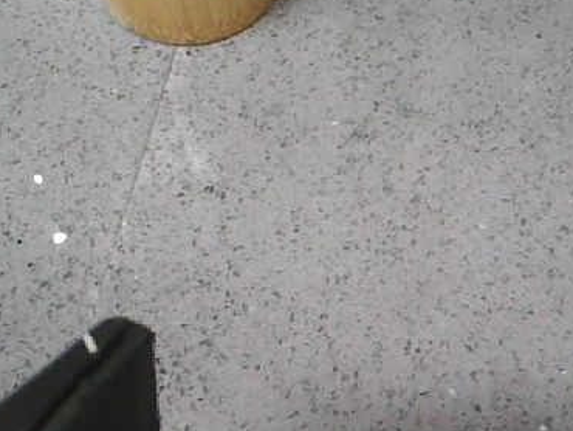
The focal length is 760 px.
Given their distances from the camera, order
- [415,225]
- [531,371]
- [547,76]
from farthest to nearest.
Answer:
[547,76] → [415,225] → [531,371]

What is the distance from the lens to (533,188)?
0.951ft

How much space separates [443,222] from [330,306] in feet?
0.177

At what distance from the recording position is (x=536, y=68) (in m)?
0.313

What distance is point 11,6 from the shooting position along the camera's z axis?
0.342 meters

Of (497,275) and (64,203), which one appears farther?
(64,203)

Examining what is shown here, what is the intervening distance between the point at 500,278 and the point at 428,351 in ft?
0.127

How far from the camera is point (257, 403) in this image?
0.865 feet

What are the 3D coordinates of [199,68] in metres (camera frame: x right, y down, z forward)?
(-0.037, -0.062, 0.322)

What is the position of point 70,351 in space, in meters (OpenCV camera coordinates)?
(-0.028, 0.018, 0.106)

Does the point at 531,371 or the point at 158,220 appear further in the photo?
the point at 158,220

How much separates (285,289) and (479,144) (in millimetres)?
97

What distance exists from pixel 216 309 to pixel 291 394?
0.041 m

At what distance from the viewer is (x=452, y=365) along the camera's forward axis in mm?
264

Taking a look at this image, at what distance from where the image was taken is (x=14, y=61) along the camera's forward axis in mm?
329

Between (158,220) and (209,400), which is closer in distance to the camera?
(209,400)

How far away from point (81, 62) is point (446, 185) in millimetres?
161

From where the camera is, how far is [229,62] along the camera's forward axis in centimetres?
32.3

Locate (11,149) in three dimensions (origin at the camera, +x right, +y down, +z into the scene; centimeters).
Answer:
(-10.8, -2.6, 31.1)

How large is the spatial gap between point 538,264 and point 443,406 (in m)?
0.063

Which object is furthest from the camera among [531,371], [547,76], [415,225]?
[547,76]

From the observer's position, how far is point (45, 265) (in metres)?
0.290

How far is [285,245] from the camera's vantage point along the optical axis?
287mm
